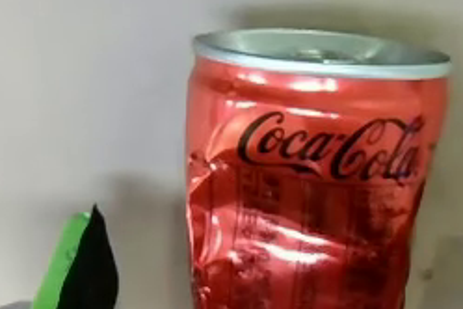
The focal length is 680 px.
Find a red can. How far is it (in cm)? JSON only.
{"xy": [315, 127], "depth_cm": 10.9}
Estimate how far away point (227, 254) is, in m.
0.12
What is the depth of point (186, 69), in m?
0.15
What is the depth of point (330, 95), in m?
0.11
